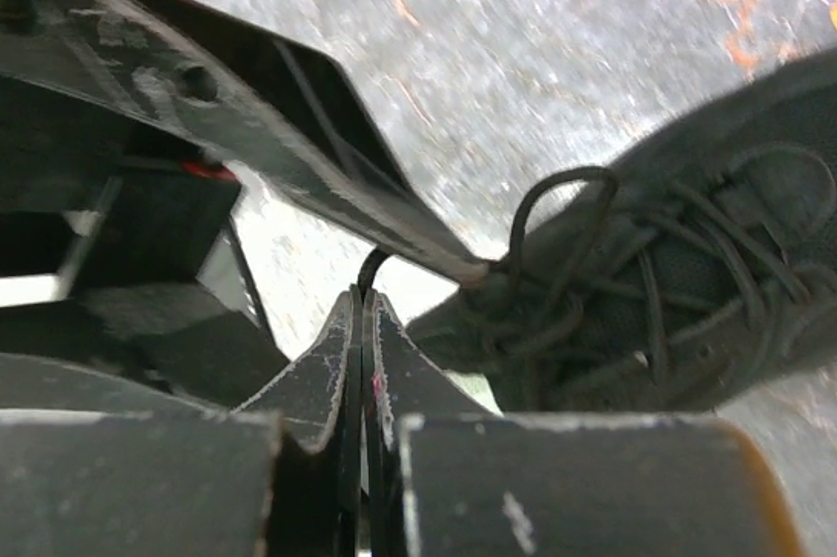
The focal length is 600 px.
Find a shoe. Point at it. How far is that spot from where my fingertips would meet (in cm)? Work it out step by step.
Where the fingertips would meet: pixel (365, 306), depth ≈ 14.9 cm
Shoe: pixel (699, 275), depth ≈ 17.4 cm
Ahead = object depth − fingertip depth = 17.4 − 14.9 = 2.5 cm
Right of the fingertips ≈ 9.7 cm
Down from the fingertips ≈ -0.5 cm
Straight-line distance = √(ahead² + right² + down²) = √(2.5² + 9.7² + (-0.5)²) = 10.0 cm
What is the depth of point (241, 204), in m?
0.419
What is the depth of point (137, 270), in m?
0.178
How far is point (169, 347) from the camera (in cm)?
16.1
